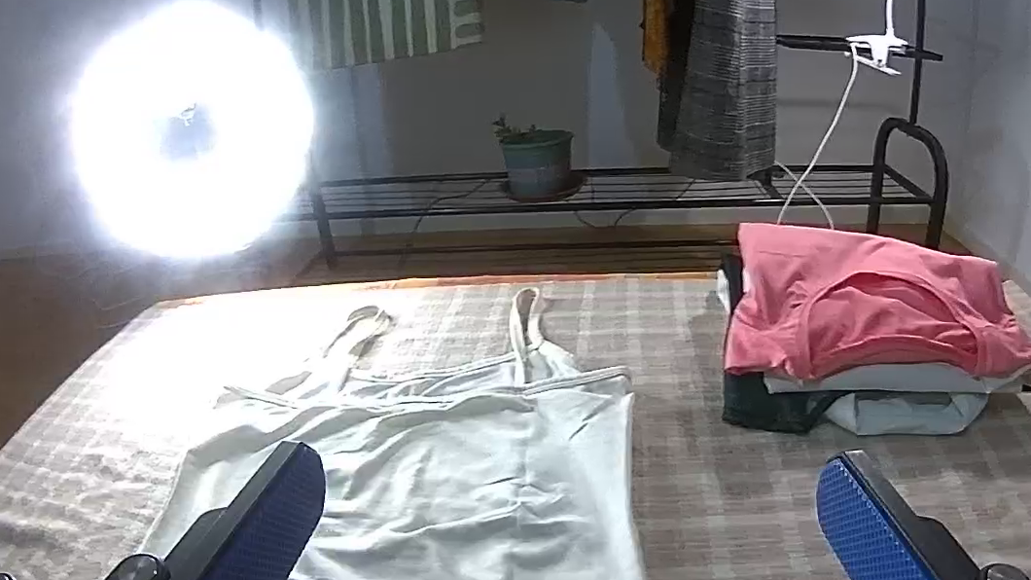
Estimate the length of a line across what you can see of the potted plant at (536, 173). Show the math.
Physical span ≈ 15.8 cm
Edges: (532, 126), (539, 199)
Span in pixels = √((539 − 532)² + (199 − 126)²) = 73 px
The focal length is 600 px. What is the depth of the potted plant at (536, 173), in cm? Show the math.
Depth = focal length × physical span / span in pixels = 600 × 15.8 / 73 = 129.9 cm
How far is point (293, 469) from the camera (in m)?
0.096
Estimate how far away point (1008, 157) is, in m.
1.242
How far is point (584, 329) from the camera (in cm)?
58.4
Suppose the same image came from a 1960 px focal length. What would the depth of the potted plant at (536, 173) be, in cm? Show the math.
Depth = focal length × physical span / span in pixels = 1960 × 15.8 / 73 = 424.2 cm
